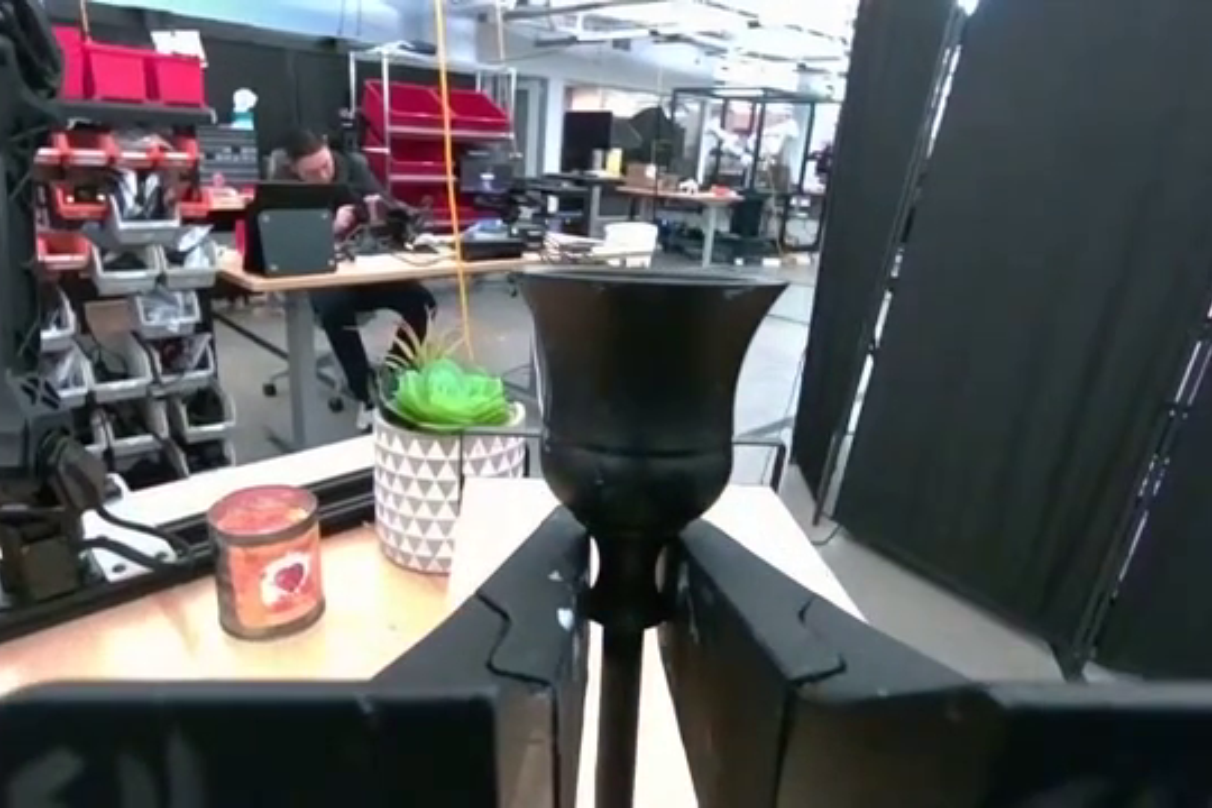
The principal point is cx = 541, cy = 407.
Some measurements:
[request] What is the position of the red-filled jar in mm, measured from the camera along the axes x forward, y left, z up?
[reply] (505, 197, -81)
